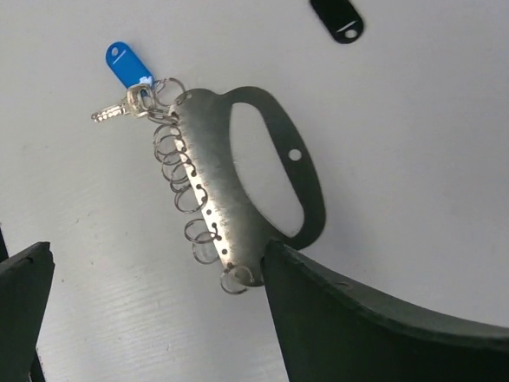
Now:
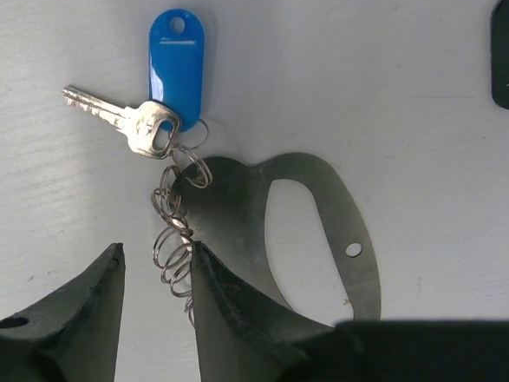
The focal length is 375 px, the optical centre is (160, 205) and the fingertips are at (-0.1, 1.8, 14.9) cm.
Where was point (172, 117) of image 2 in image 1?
[142, 86]
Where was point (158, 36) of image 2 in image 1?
[110, 62]
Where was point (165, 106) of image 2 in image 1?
[134, 84]
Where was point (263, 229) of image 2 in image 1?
[228, 138]
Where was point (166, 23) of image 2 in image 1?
[110, 54]
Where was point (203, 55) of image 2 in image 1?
[135, 54]
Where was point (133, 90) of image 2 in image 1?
[121, 90]
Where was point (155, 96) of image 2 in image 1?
[128, 85]
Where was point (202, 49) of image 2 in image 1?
[132, 51]
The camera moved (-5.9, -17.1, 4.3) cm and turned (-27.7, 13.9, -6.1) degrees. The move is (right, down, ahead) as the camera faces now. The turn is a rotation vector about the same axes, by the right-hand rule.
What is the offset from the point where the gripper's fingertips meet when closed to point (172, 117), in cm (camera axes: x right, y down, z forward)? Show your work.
Match in image 1: (142, 86)
Lens distortion: small
Without the rotation = (142, 86) rotated by (27.7, -13.9, 6.1) degrees = (53, -197)
Parallax in y = -197 - 117 = -314 px
Pixels from centre = -197 - 205 = -402 px
Depth = (focal length * move down - pixels from centre * move ahead) / parallax = (375 * (-17.1) - (-402) * 4.3) / (-314) = (-6412.5 - (-1728.6)) / (-314) = -4683.9 / (-314) = 14.9 cm
Right of the camera = (x - centre x) * depth / focal length = (172 - 160) * 14.9 / 375 = 0.5 cm
Down from the camera = (y - centre y) * depth / focal length = (117 - 205) * 14.9 / 375 = -3.5 cm
From the fingertips = (right, down, depth) - fingertips = (0.5, -3.5, 14.9) - (-0.1, 1.8, 14.9) = (0.6, -5.3, 0.0) cm
Between the fingers? no
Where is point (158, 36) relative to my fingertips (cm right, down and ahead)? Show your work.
Match in image 1: (110, 62)
Lens distortion: small
Without the rotation = (110, 62) rotated by (27.7, -13.9, 6.1) degrees = (3, -262)
Parallax in y = -262 - 36 = -298 px
Pixels from centre = -262 - 205 = -467 px
Depth = (focal length * move down - pixels from centre * move ahead) / parallax = (375 * (-17.1) - (-467) * 4.3) / (-298) = (-6412.5 - (-2008.1)) / (-298) = -4404.4 / (-298) = 14.8 cm
Right of the camera = (x - centre x) * depth / focal length = (158 - 160) * 14.8 / 375 = -0.1 cm
Down from the camera = (y - centre y) * depth / focal length = (36 - 205) * 14.8 / 375 = -6.7 cm
From the fingertips = (right, down, depth) - fingertips = (-0.1, -6.7, 14.8) - (-0.1, 1.8, 14.9) = (0.0, -8.5, -0.1) cm
Between the fingers? no
